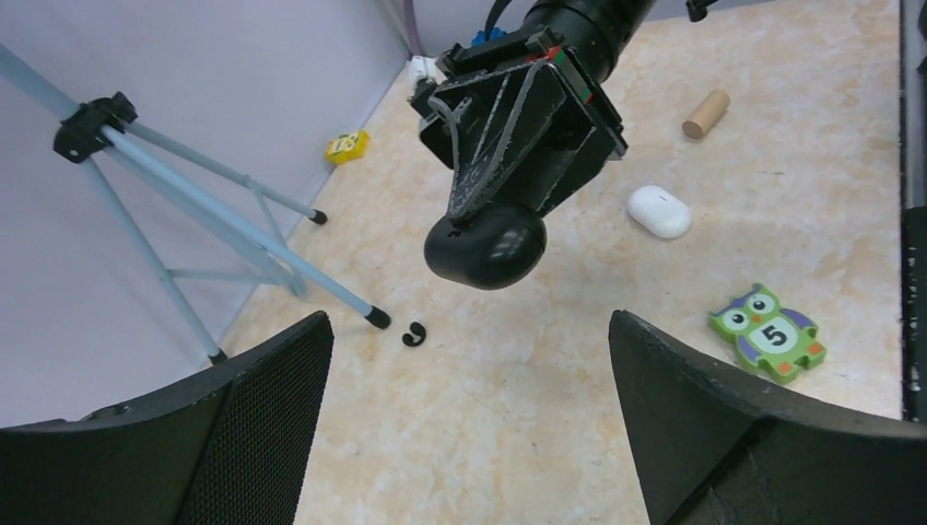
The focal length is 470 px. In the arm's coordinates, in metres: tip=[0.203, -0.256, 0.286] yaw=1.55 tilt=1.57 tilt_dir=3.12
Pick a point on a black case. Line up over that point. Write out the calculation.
Black case: at (485, 246)
Spot straight below the gripper: (636, 510)
Error right in the image ~ 0.001 m
Error up in the image ~ 0.039 m
Image right, in the arm's axes = (cos(yaw), sin(yaw)) = (cos(1.55), sin(1.55)) = (0.021, 1.000)
Image up, in the arm's axes = (-sin(yaw), cos(yaw)) = (-1.000, 0.021)
Move = error right * image right + error up * image up = 0.001 * (0.021, 1.000) + 0.039 * (-1.000, 0.021) = (-0.039, 0.002) m
Target = tip + move = (0.203, -0.256) + (-0.039, 0.002) = (0.164, -0.254) m
Length of the move = sqrt((-0.039)**2 + 0.002**2) = 0.039 m
Lined up to begin with (within 0.02 m)? 0.039 >= 0.02, so no
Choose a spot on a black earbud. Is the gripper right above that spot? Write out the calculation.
Black earbud: at (415, 335)
Spot straight below the gripper: (636, 510)
Error right in the image ~ -0.189 m
Error up in the image ~ 0.185 m
Image right, in the arm's axes = (cos(yaw), sin(yaw)) = (cos(1.55), sin(1.55)) = (0.021, 1.000)
Image up, in the arm's axes = (-sin(yaw), cos(yaw)) = (-1.000, 0.021)
Move = error right * image right + error up * image up = -0.189 * (0.021, 1.000) + 0.185 * (-1.000, 0.021) = (-0.189, -0.185) m
Target = tip + move = (0.203, -0.256) + (-0.189, -0.185) = (0.014, -0.441) m
Length of the move = sqrt((-0.189)**2 + (-0.185)**2) = 0.264 m
Lined up (within 0.02 m)? 0.264 >= 0.02, so no
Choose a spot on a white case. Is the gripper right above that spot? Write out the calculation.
White case: at (657, 211)
Spot straight below the gripper: (636, 510)
Error right in the image ~ 0.078 m
Error up in the image ~ 0.242 m
Image right, in the arm's axes = (cos(yaw), sin(yaw)) = (cos(1.55), sin(1.55)) = (0.021, 1.000)
Image up, in the arm's axes = (-sin(yaw), cos(yaw)) = (-1.000, 0.021)
Move = error right * image right + error up * image up = 0.078 * (0.021, 1.000) + 0.242 * (-1.000, 0.021) = (-0.240, 0.083) m
Target = tip + move = (0.203, -0.256) + (-0.240, 0.083) = (-0.037, -0.173) m
Length of the move = sqrt((-0.240)**2 + 0.083**2) = 0.254 m
Lined up (within 0.02 m)? 0.254 >= 0.02, so no
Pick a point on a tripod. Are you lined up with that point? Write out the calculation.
Tripod: at (261, 246)
Spot straight below the gripper: (636, 510)
Error right in the image ~ -0.279 m
Error up in the image ~ 0.226 m
Image right, in the arm's axes = (cos(yaw), sin(yaw)) = (cos(1.55), sin(1.55)) = (0.021, 1.000)
Image up, in the arm's axes = (-sin(yaw), cos(yaw)) = (-1.000, 0.021)
Move = error right * image right + error up * image up = -0.279 * (0.021, 1.000) + 0.226 * (-1.000, 0.021) = (-0.232, -0.274) m
Target = tip + move = (0.203, -0.256) + (-0.232, -0.274) = (-0.029, -0.530) m
Length of the move = sqrt((-0.232)**2 + (-0.274)**2) = 0.359 m
Lined up (within 0.02 m)? 0.359 >= 0.02, so no
